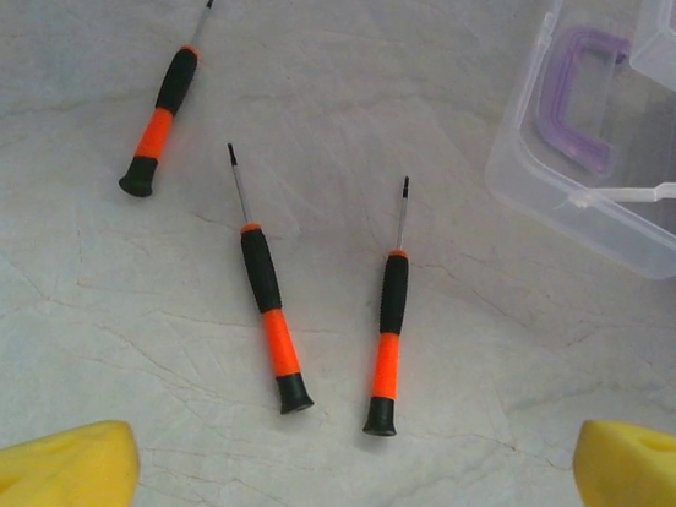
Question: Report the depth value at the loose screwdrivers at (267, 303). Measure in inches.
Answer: around 9.2 in

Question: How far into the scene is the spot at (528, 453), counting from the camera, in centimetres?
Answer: around 24.3 cm

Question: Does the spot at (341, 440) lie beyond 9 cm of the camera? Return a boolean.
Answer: true

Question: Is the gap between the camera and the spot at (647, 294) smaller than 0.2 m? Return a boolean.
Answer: false

